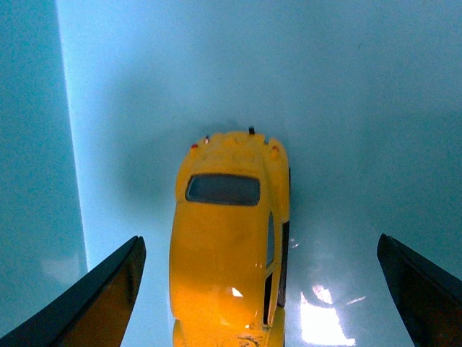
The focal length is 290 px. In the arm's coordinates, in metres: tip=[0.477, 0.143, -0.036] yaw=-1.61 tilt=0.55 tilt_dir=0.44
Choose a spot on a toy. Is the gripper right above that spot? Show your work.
Toy: pixel (229, 239)
Going straight down, the gripper lands at: (255, 238)
Gap right in the picture ≈ -0.007 m
Gap up in the picture ≈ 0.002 m
Picture right, in the arm's axes = (cos(yaw), sin(yaw)) = (cos(-1.61), sin(-1.61)) = (-0.039, -0.999)
Picture up, in the arm's axes = (-sin(yaw), cos(yaw)) = (0.999, -0.039)
Move = gap right × picture right + gap up × picture up = -0.007 × (-0.039, -0.999) + 0.002 × (0.999, -0.039) = (0.002, 0.007) m
Target = tip + move = (0.477, 0.143) + (0.002, 0.007) = (0.479, 0.150) m
Length of the move = √(0.002² + 0.007²) = 0.007 m
Lined up (within 0.02 m)? 0.007 < 0.02, so yes
